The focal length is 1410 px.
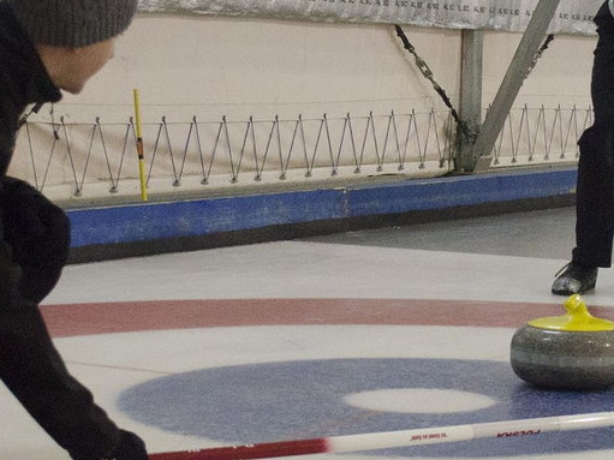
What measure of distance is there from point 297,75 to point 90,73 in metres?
5.21

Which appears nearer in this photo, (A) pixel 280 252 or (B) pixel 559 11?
(A) pixel 280 252

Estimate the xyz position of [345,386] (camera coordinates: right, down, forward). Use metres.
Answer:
(0.09, 0.37, 3.38)

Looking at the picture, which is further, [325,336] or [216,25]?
[216,25]

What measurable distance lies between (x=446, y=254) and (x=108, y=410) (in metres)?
3.39

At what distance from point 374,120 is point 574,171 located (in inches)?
67.2

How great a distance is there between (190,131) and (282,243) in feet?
2.55

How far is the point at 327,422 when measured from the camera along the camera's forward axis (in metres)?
2.99

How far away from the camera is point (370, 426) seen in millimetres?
2928

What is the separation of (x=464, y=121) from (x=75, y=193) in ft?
10.0

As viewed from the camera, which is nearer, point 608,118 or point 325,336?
point 325,336

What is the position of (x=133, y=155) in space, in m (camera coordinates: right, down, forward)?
(-0.83, -0.36, 6.87)

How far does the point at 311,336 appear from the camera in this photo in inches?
161

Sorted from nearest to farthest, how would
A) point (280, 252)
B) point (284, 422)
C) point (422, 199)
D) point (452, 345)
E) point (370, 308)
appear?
1. point (284, 422)
2. point (452, 345)
3. point (370, 308)
4. point (280, 252)
5. point (422, 199)

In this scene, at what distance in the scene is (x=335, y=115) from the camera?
312 inches

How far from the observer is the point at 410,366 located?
3604 mm

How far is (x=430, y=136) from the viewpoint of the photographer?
8.65 metres

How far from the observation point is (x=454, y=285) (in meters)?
5.28

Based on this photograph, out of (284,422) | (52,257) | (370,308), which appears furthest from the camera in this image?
(370,308)

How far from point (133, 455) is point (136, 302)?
2453 mm

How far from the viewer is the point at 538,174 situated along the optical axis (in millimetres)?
8832

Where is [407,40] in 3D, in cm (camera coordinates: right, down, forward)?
(60, -112, 831)

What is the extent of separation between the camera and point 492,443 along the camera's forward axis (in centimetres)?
280
